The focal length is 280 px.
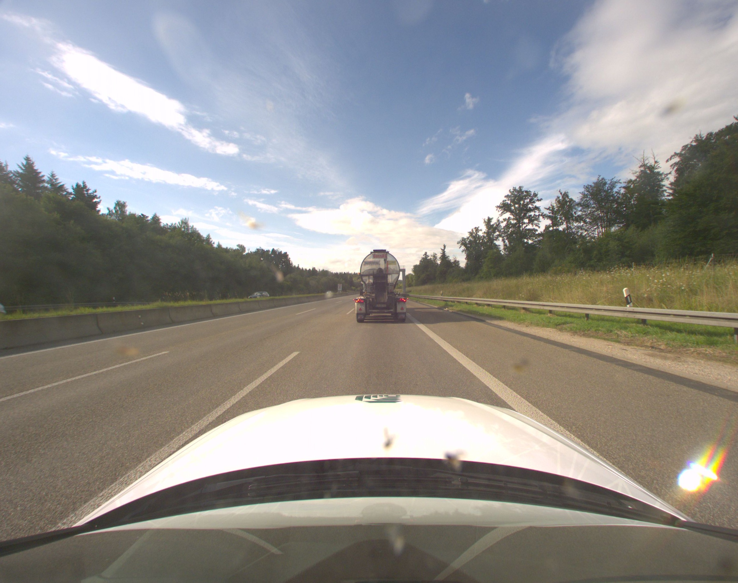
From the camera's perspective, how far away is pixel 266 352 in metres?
7.10

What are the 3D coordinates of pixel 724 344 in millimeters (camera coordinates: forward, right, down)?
(5980, 7583, 1156)

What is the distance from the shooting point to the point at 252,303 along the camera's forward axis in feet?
76.1

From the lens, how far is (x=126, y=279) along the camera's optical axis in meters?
37.4

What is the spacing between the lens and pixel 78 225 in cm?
3177

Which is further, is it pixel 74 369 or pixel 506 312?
pixel 506 312

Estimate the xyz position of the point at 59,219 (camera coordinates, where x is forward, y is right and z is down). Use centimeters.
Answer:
(2880, -3286, -724)

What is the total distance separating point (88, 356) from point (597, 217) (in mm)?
91534

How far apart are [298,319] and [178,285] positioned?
4276cm

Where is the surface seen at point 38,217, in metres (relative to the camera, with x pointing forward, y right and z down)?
(26.84, -32.65, -6.89)

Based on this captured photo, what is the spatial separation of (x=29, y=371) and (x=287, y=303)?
86.5 feet

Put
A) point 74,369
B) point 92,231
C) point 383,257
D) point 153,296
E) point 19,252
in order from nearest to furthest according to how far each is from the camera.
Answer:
1. point 74,369
2. point 383,257
3. point 19,252
4. point 92,231
5. point 153,296

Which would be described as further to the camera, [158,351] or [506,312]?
[506,312]

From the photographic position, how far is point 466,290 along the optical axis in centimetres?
3184

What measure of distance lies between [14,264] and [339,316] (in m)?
29.3

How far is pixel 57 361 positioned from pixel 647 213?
8591cm

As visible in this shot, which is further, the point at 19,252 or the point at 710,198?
the point at 710,198

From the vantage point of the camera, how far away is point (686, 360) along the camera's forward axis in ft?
18.5

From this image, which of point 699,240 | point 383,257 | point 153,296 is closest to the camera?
point 383,257

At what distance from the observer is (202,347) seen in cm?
778

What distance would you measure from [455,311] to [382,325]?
8398mm

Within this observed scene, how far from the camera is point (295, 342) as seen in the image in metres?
8.28

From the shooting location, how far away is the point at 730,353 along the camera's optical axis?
5485mm
